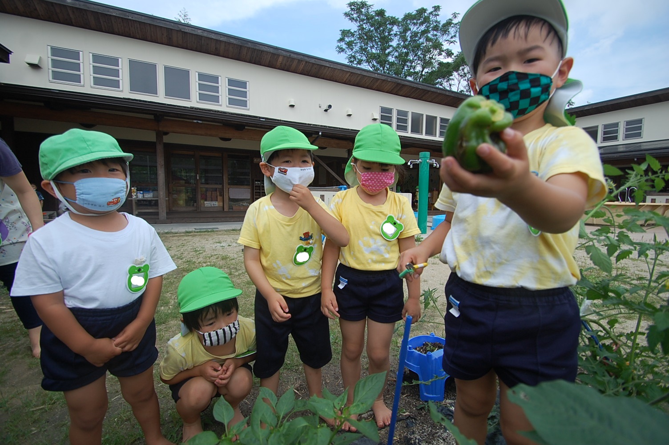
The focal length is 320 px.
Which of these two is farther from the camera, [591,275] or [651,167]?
[591,275]

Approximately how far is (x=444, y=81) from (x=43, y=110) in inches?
1056

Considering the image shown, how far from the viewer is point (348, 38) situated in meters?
27.0

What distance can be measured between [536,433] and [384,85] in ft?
48.4

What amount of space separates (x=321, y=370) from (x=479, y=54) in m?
2.06

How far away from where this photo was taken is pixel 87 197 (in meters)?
1.33

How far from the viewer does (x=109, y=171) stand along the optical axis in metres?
1.40

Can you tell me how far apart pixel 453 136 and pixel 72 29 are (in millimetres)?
12493

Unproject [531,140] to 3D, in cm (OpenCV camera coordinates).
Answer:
(59, -24, 96)

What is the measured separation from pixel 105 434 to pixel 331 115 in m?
12.5

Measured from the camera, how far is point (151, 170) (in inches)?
425

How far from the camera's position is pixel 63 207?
1389 millimetres

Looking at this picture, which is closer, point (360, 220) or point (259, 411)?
point (259, 411)

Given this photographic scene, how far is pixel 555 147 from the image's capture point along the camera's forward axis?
846 millimetres

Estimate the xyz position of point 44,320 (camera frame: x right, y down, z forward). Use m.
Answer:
(-1.13, 0.38, 1.25)

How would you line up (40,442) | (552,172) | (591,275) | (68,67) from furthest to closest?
(68,67) > (591,275) > (40,442) > (552,172)

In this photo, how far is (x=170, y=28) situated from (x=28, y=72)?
3.85 metres

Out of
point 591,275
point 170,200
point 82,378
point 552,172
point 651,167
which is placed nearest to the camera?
point 552,172

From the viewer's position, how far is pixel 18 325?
2.93 m

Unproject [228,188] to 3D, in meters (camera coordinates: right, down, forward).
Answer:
(-4.00, -1.28, 12.09)

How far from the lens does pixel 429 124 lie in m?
15.7

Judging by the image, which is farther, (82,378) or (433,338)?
(433,338)

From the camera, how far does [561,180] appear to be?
75 cm
